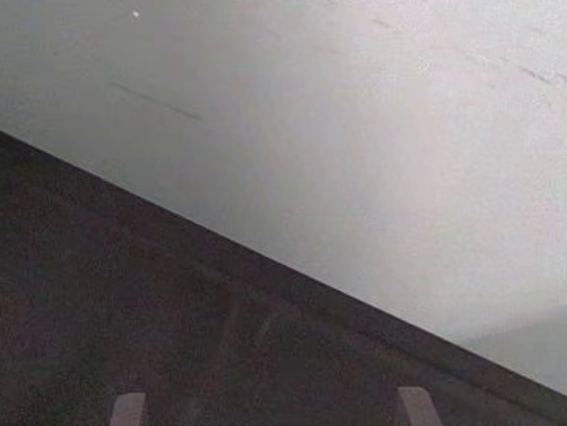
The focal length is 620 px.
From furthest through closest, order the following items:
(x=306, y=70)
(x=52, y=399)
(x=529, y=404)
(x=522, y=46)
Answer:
(x=306, y=70)
(x=522, y=46)
(x=529, y=404)
(x=52, y=399)

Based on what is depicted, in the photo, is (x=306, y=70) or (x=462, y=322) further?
(x=462, y=322)

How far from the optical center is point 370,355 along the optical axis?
375 mm

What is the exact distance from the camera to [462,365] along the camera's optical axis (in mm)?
392

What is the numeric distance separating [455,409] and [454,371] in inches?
1.06

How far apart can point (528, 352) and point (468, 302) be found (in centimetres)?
9.0

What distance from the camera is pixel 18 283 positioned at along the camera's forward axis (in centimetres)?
32.2

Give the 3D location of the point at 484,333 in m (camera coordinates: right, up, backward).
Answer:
(0.231, -0.139, -0.749)

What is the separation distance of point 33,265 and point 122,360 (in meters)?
0.080

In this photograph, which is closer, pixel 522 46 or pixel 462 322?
pixel 522 46

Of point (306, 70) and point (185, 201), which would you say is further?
point (185, 201)

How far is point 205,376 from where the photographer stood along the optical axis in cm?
31.7

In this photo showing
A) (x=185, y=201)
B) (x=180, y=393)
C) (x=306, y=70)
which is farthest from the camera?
(x=185, y=201)

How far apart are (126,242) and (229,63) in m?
0.357

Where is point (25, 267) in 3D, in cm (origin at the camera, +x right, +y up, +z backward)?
(-14.2, -3.0, -33.3)

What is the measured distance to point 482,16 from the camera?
60.9 cm

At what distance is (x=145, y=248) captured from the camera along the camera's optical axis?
1.258 ft

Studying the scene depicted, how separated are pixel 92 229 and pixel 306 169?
1.215ft

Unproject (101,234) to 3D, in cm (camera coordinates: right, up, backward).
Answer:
(-11.4, -1.3, -38.0)

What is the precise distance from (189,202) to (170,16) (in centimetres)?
22.7

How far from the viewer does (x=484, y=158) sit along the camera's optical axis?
0.664 m

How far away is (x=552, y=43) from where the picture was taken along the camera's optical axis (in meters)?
0.605

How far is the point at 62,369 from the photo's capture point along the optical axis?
0.288 m
